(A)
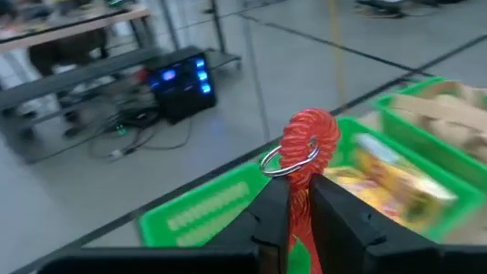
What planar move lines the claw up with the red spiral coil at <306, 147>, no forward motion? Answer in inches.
0.1 inches right / 0.5 inches up

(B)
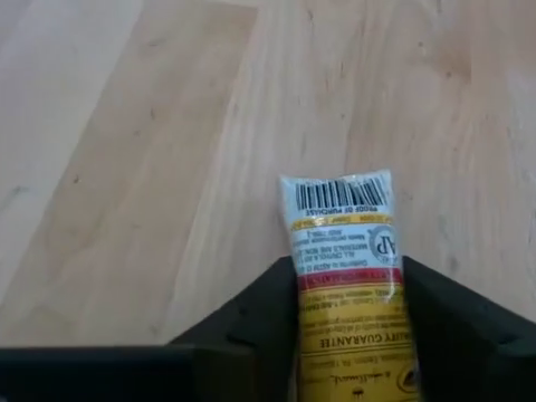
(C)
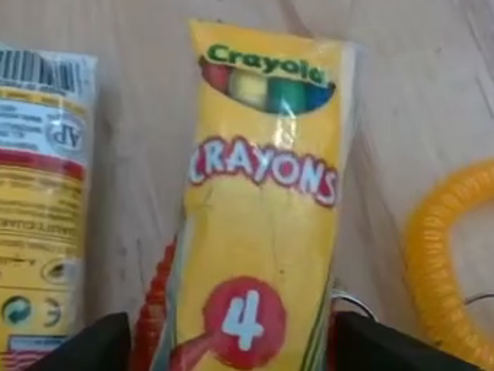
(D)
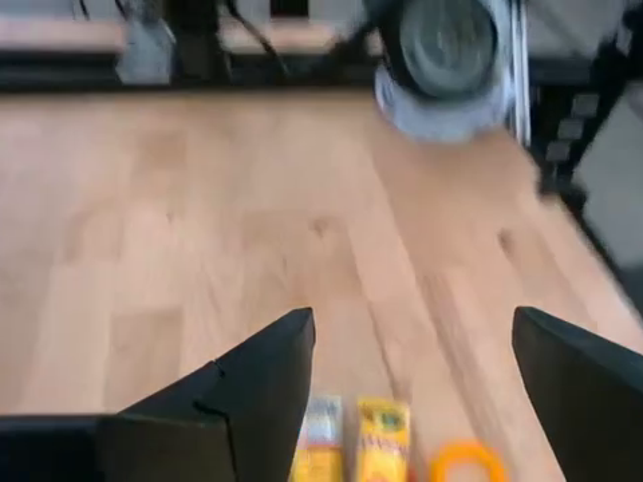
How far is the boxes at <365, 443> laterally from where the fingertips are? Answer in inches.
0.7 inches left

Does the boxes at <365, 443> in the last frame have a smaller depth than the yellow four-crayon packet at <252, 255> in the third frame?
nope

